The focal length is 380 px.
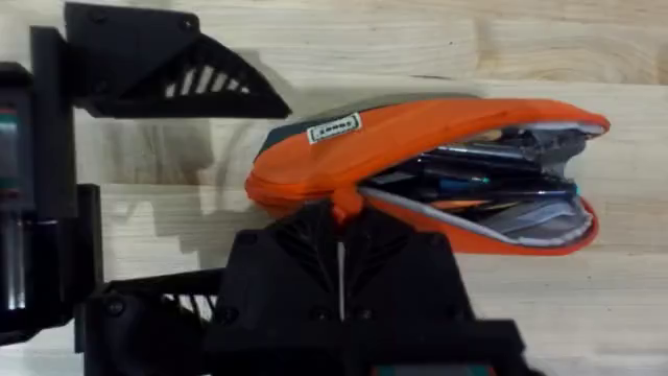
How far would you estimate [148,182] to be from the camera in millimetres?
297

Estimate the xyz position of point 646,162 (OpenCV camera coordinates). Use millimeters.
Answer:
(251, -17, 310)

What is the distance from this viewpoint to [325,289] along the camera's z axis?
13.4cm

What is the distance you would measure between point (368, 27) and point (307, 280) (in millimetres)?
219

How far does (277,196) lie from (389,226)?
0.071m

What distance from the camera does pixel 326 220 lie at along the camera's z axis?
176mm

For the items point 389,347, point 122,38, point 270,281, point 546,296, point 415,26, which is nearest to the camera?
point 389,347

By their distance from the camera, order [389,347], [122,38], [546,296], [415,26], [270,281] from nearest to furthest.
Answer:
[389,347] < [270,281] < [122,38] < [415,26] < [546,296]

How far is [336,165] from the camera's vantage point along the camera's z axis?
207mm

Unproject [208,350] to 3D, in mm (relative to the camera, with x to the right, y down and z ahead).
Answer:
(-37, 47, 108)

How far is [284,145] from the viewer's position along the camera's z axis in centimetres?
25.8

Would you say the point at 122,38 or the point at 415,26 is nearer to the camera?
the point at 122,38

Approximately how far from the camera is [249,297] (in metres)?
0.133

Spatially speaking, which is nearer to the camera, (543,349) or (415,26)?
(415,26)

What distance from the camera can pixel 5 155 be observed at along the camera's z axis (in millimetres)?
138

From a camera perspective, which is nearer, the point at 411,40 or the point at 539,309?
the point at 411,40

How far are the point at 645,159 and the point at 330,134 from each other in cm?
26.2

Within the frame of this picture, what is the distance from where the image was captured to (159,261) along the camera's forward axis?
0.995ft

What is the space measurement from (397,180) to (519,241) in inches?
3.53

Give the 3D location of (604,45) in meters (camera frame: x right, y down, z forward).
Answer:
(0.209, -0.108, 0.300)

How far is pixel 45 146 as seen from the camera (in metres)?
0.143

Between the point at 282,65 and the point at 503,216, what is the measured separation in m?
0.197

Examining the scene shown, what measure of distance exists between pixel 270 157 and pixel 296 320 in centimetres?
15.1
